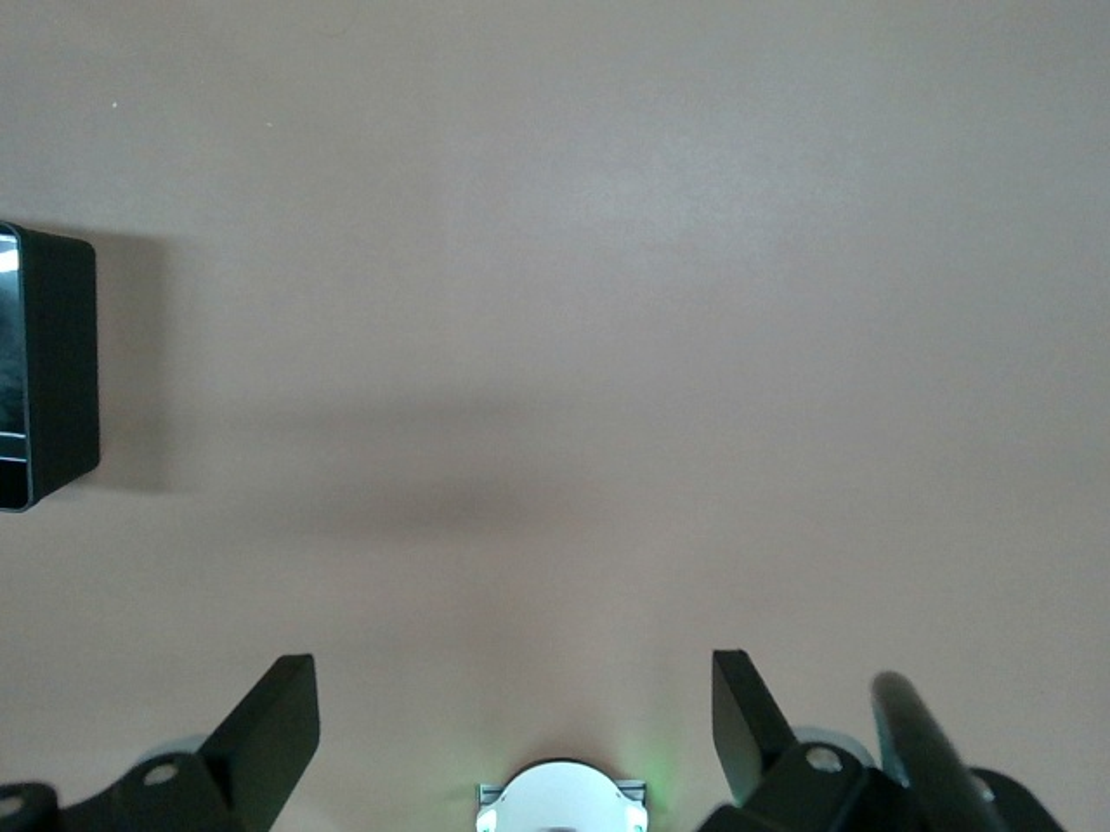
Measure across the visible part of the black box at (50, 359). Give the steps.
Real size ≈ 22.1 cm
Edges: (50, 234), (50, 493)
Size in the image = 493 - 234 = 259 px
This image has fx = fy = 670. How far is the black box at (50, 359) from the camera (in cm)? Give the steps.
Depth = focal length × real size / size in the image = 670 × 22.1 / 259 = 57.2 cm
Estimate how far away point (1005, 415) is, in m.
0.655
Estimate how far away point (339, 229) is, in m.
0.619
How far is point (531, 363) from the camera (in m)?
0.644
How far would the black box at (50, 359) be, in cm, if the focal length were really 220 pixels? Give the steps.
Depth = focal length × real size / size in the image = 220 × 22.1 / 259 = 18.8 cm
